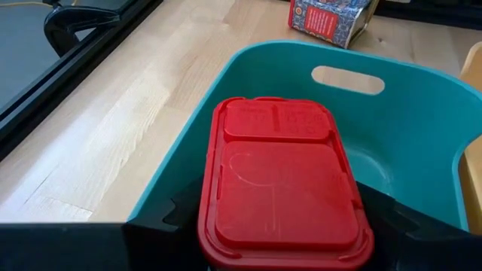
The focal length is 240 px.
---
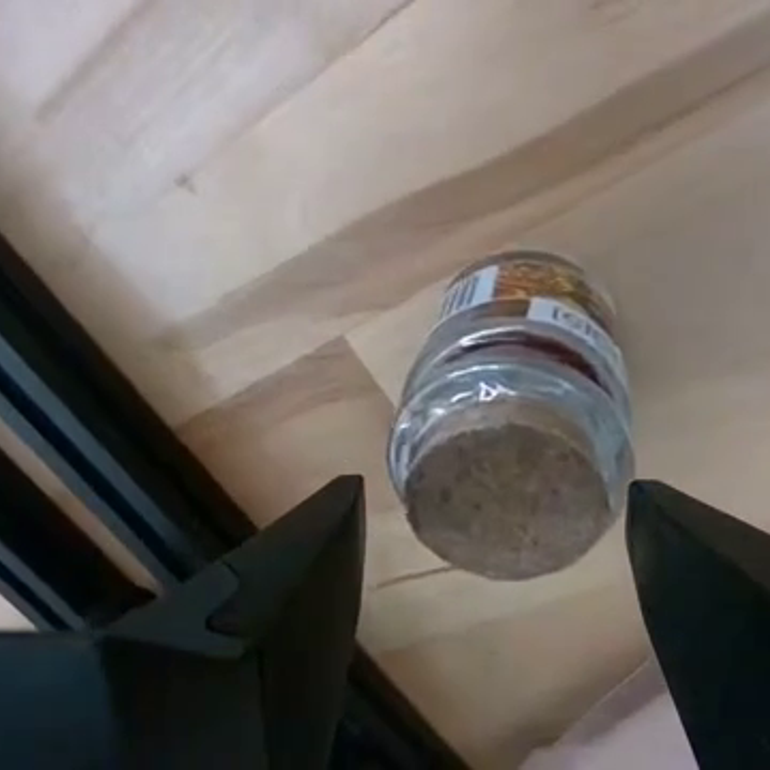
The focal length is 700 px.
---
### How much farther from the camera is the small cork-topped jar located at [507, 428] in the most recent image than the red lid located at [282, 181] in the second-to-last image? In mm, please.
26 millimeters

